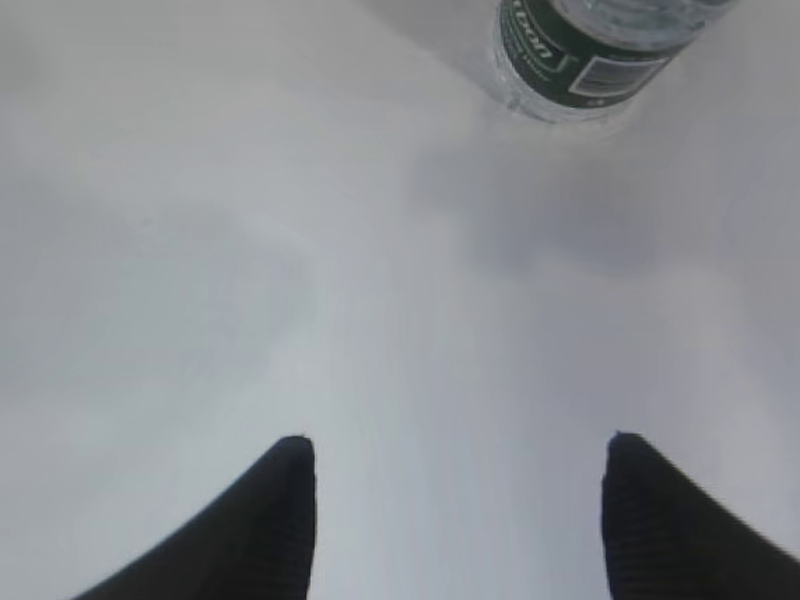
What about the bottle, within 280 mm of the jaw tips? yes
